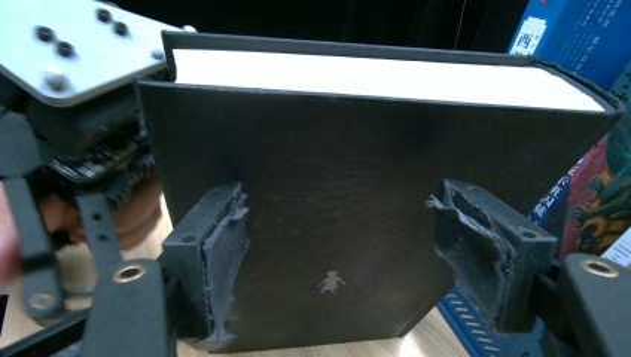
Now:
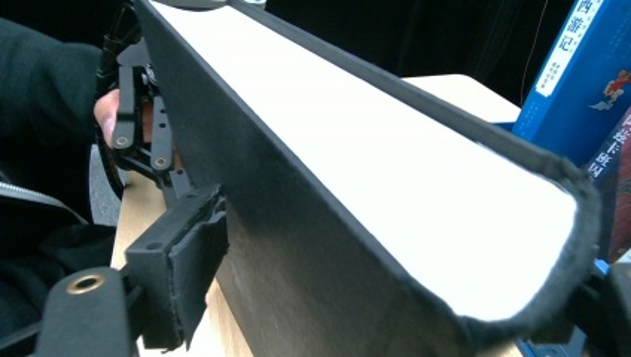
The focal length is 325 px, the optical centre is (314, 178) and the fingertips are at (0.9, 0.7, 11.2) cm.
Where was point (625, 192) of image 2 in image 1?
[572, 218]
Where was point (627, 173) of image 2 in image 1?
[575, 201]
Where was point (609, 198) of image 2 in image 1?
[559, 225]
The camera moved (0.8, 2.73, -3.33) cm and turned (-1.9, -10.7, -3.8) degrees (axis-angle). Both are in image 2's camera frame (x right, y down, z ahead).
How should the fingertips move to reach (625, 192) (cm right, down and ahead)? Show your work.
Same point in image 1: (572, 218)
Lens distortion: small
With the camera's turn undone = (572, 218) rotated by (1.9, 10.7, 3.8) degrees = (684, 236)
Shift in x = 684 − 625 = 59 px
Pixels from centre = 684 − 314 = 370 px
Depth = (focal length × move right − pixels from centre × move ahead) / shift = (325 × 0.8 − 370 × (-3.33)) / 59 = (260 − (-1232.1)) / 59 = 1492.1 / 59 = 25.3 cm
Right of the camera ≈ 24.4 cm
Down from the camera ≈ 1.1 cm
From the fingertips = (right, down, depth) − fingertips = (24.4, 1.1, 25.3) − (0.9, 0.7, 11.2) = (23.5, 0.4, 14.1) cm
Between the fingers? no
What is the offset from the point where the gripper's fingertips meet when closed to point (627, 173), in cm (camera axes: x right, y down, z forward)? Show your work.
Same point in image 1: (575, 201)
Lens distortion: small
With the camera's turn undone = (575, 201) rotated by (1.9, 10.7, 3.8) degrees = (691, 217)
Shift in x = 691 − 627 = 64 px
Pixels from centre = 691 − 314 = 377 px
Depth = (focal length × move right − pixels from centre × move ahead) / shift = (325 × 0.8 − 377 × (-3.33)) / 64 = (260 − (-1255.41)) / 64 = 1515.41 / 64 = 23.7 cm
Right of the camera ≈ 23.0 cm
Down from the camera ≈ -0.4 cm
From the fingertips = (right, down, depth) − fingertips = (23.0, -0.4, 23.7) − (0.9, 0.7, 11.2) = (22.1, -1.1, 12.5) cm
Between the fingers? no
